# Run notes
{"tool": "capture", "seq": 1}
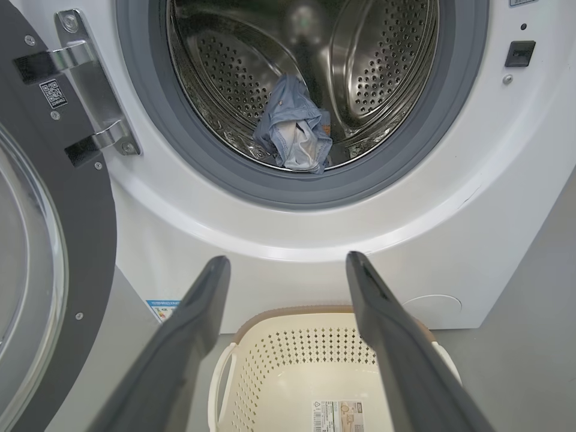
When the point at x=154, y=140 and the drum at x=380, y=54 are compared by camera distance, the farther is the drum at x=380, y=54.
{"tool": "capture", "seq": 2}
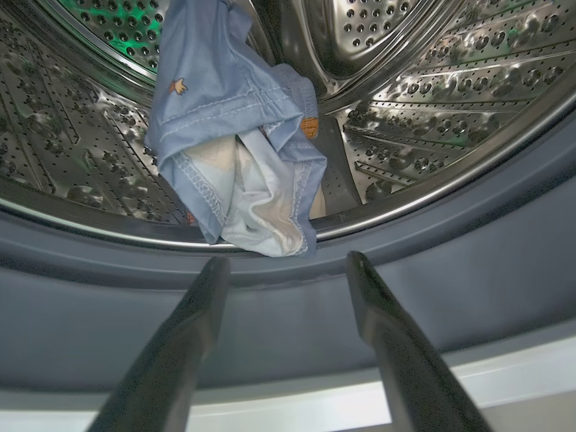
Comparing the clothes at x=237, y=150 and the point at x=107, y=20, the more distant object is the point at x=107, y=20.
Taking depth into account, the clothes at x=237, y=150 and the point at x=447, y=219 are 10.6 cm apart.
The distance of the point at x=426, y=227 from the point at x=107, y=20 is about 36.7 cm.
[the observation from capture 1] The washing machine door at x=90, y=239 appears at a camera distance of 27.1 cm.
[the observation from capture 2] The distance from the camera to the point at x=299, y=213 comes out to 15.5 cm.
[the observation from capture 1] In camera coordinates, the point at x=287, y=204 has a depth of 35.8 cm.
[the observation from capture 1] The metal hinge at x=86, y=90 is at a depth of 26.2 cm.
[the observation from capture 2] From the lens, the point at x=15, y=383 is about 9.7 cm away.
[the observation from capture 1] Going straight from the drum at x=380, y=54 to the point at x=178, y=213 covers 47.4 cm.
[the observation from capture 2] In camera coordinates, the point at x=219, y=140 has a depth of 13.8 cm.
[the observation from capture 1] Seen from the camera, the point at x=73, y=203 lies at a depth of 24.8 cm.
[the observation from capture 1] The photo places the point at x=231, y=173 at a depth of 33.5 cm.
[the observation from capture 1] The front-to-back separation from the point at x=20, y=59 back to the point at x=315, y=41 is 32.6 cm.
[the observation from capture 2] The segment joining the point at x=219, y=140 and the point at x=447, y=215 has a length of 11.4 cm.
